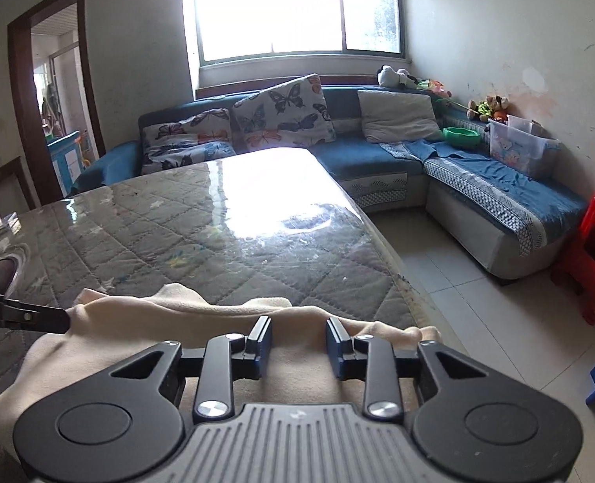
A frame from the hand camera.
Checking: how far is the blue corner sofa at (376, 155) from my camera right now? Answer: ~158 cm
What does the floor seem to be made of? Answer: Pale, glossy tiles
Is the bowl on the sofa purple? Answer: No, the bowl on the sofa is green.
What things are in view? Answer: Sofa, cushions, table, cloth, window, plush toys, plastic bin
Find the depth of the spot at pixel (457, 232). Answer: ~133 cm
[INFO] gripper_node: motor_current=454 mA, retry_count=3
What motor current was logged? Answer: The logged motor current was 454 mA.
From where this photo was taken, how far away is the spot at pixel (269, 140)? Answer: ~173 cm
